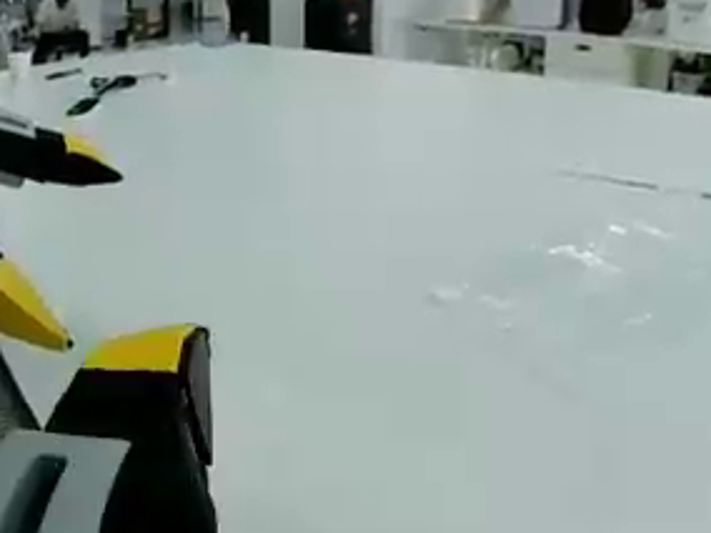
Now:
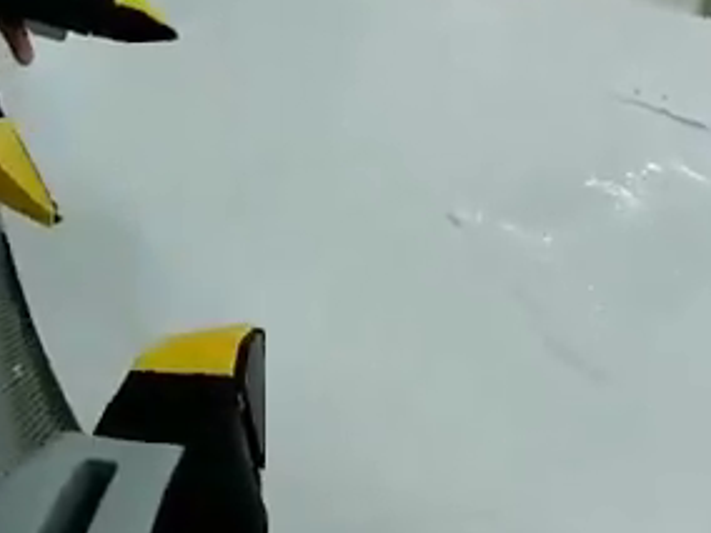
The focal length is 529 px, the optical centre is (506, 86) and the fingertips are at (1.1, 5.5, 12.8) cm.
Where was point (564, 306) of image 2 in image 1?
[552, 360]
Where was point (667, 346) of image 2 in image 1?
[657, 382]
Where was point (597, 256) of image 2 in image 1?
[573, 313]
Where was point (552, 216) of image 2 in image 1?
[521, 285]
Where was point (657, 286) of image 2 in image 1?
[635, 331]
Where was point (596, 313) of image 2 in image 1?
[584, 362]
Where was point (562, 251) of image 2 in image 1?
[536, 316]
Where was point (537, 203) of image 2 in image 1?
[505, 276]
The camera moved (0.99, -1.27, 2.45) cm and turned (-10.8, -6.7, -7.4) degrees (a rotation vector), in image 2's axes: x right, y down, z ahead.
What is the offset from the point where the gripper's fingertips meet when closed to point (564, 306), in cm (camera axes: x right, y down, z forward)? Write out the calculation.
In image 1: (552, 360)
Lens distortion: too large to triangulate
Depth ≈ 28.6 cm
Right of the camera ≈ 3.4 cm
Down from the camera ≈ 12.7 cm
From the fingertips = (right, down, depth) - fingertips = (3.4, 12.7, 28.6) - (1.1, 5.5, 12.8) = (2.3, 7.2, 15.8) cm
Would the fingertips close on that exact spot? no
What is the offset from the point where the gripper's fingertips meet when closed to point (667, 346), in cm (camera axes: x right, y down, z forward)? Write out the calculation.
In image 1: (657, 382)
Lens distortion: too large to triangulate
Depth ≈ 26.2 cm
Right of the camera ≈ 9.0 cm
Down from the camera ≈ 14.6 cm
From the fingertips = (right, down, depth) - fingertips = (9.0, 14.6, 26.2) - (1.1, 5.5, 12.8) = (7.9, 9.1, 13.4) cm
Would the fingertips close on that exact spot? no
